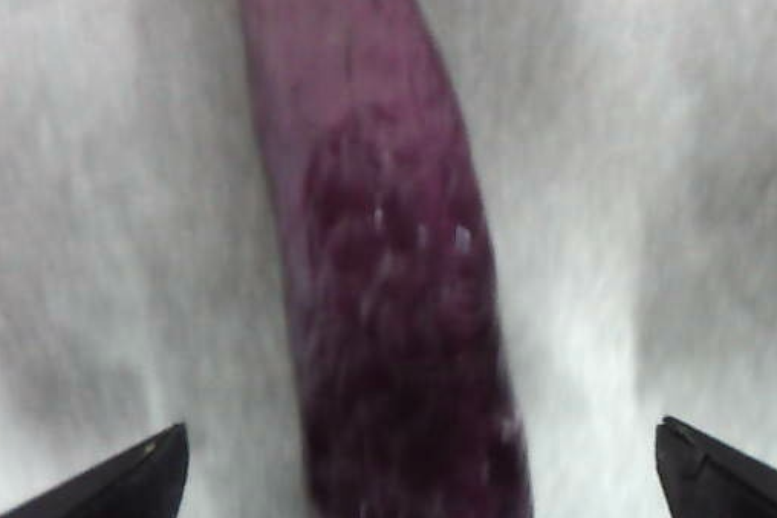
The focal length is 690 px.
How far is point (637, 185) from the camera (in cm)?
14.6
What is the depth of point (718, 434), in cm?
15.3
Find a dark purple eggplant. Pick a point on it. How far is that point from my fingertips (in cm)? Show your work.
Where the fingertips would meet: pixel (424, 443), depth: about 13.3 cm
Dark purple eggplant: pixel (399, 396), depth: about 11.4 cm
Forward = object depth - fingertip depth = 11.4 - 13.3 = -1.9 cm
Right of the fingertips: about -0.4 cm
Down from the fingertips: about -1.2 cm
Straight-line distance = sqrt(forward^2 + right^2 + down^2) = sqrt((-1.9)^2 + (-0.4)^2 + (-1.2)^2) = 2.3 cm
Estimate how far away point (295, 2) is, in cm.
11.4
